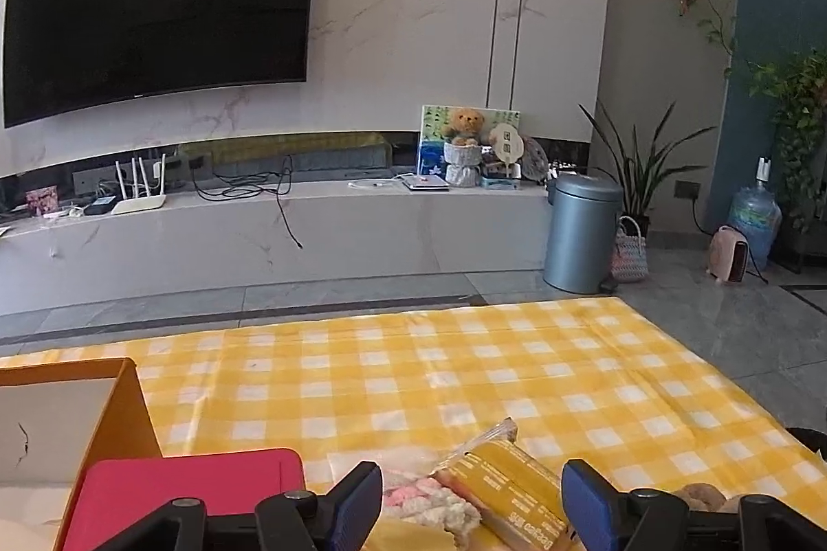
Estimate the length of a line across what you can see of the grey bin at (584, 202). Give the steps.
True size ≈ 22.0 cm
Opposite edges: (550, 230), (615, 238)
Size in pixels = √((615 − 550)² + (238 − 230)²) = 65 px
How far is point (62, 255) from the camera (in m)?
1.265
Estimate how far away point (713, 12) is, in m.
1.751
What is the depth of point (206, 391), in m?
0.434
